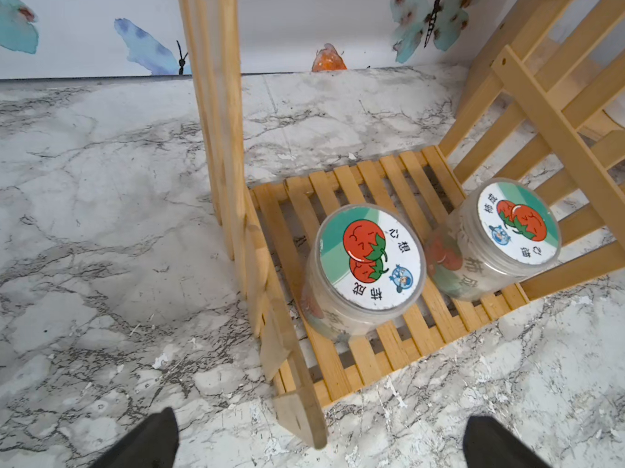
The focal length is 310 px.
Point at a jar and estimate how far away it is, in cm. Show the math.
Location: (495, 243)
Endpoints: (468, 197), (510, 284)
Size in pixels = √((510 − 468)² + (284 − 197)²) = 97 px
Actual size ≈ 7.8 cm
Depth = focal length × actual size ÷ size in pixels = 310 × 7.8 ÷ 97 = 24.9 cm
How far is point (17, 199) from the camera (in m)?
0.287
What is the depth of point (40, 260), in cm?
27.2
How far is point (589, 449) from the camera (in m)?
0.311
